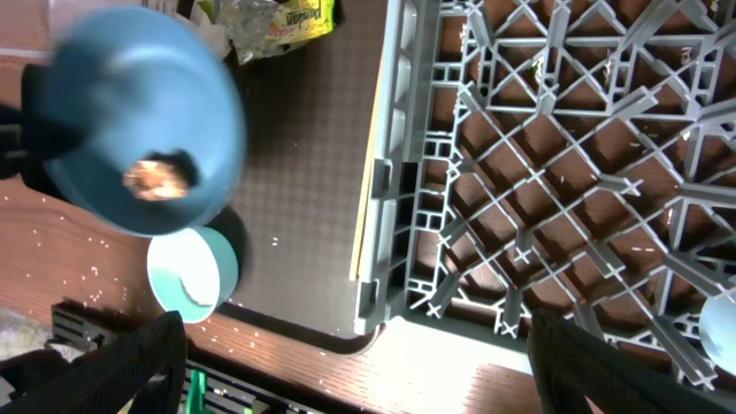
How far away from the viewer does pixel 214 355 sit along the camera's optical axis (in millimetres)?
500

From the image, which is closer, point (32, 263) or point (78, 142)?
point (78, 142)

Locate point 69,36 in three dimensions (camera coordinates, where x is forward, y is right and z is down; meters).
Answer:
(0.331, -0.264, -0.151)

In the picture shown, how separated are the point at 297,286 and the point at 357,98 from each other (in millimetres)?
222

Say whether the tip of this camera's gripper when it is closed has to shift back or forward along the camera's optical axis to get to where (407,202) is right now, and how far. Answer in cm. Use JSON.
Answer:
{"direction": "forward", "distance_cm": 25.0}

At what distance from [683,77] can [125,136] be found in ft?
1.610

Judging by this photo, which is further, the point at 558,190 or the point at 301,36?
the point at 301,36

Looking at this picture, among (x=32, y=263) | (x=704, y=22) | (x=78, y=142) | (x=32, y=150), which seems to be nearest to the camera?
(x=704, y=22)

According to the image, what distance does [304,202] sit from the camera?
417 mm

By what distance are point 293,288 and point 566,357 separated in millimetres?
384

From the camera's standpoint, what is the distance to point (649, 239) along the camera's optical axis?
0.289 meters

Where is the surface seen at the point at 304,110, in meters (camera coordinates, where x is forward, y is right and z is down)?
(0.406, -0.066, -0.102)

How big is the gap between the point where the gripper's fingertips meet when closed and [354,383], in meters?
0.362

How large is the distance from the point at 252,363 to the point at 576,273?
0.389 m

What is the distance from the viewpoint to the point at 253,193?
445mm

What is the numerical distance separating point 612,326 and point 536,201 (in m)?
0.119

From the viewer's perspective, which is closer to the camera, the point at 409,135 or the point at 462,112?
the point at 409,135

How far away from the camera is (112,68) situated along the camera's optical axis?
1.167 feet

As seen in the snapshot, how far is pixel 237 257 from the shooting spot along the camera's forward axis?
46.4cm

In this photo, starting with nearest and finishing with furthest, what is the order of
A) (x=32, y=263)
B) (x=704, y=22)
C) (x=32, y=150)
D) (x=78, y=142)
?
(x=704, y=22)
(x=32, y=150)
(x=78, y=142)
(x=32, y=263)

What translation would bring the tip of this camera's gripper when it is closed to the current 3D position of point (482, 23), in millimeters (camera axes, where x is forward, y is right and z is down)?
(166, 83, -162)

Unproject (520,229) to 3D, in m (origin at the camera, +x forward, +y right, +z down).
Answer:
(0.319, 0.133, 0.021)

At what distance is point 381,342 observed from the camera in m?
0.398

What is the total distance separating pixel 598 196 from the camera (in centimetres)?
30.2

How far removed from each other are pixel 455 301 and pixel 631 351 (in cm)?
14.4

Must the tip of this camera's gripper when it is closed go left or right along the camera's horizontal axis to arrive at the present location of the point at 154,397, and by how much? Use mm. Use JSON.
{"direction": "left", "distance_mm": 39}

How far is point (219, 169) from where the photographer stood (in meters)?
0.355
